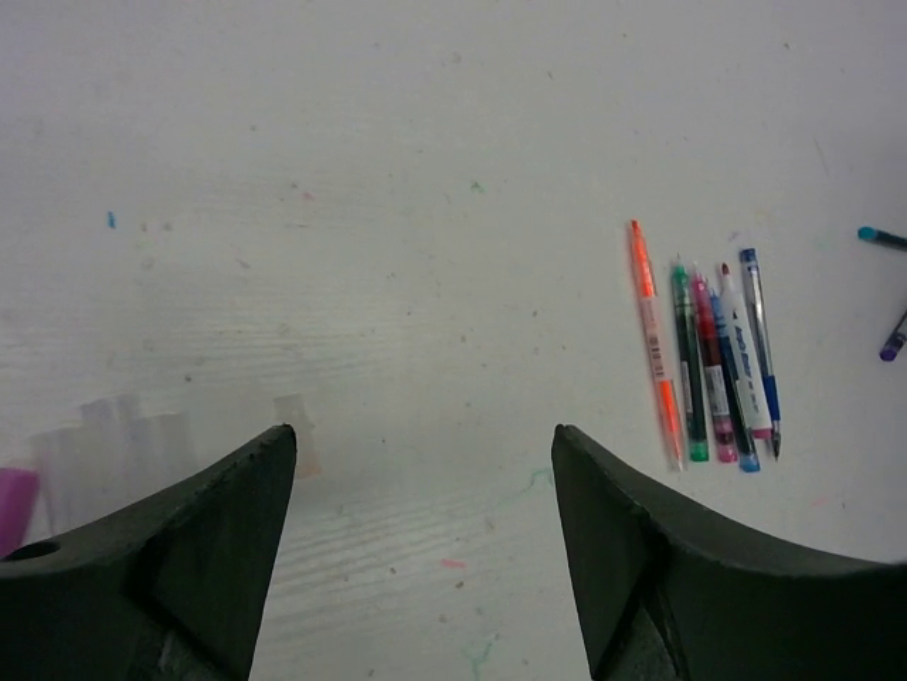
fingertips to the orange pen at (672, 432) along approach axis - 89 mm
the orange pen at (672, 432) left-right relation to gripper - Right
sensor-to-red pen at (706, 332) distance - 333 mm
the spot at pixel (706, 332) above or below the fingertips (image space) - Above
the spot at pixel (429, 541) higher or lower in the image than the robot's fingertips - Lower
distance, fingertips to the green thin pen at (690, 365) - 225 mm
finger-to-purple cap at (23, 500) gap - 141 mm
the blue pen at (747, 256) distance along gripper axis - 205 mm
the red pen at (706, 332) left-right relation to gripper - Right
